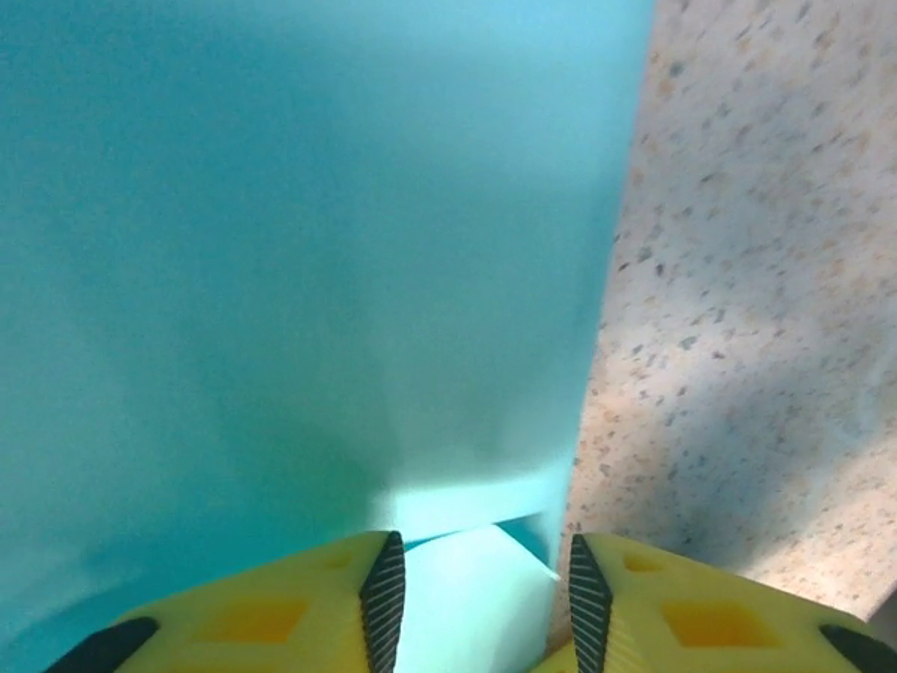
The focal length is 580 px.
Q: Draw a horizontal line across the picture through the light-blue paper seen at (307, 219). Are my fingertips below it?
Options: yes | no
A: yes
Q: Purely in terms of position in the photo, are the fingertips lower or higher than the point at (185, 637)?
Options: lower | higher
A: higher
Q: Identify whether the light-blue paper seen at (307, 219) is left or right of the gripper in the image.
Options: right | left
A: left
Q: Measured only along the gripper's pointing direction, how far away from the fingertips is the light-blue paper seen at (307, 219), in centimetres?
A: 0.9 centimetres
